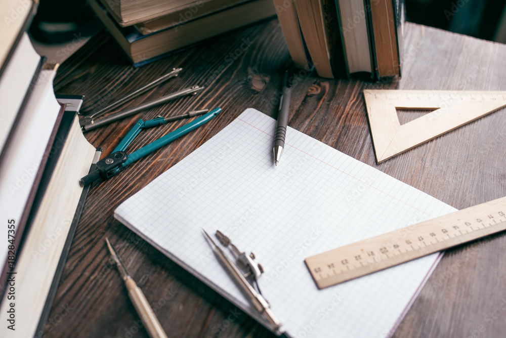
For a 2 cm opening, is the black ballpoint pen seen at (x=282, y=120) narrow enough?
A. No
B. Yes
B. Yes

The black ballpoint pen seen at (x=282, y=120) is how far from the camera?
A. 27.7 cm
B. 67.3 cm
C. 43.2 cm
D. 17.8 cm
C. 43.2 cm

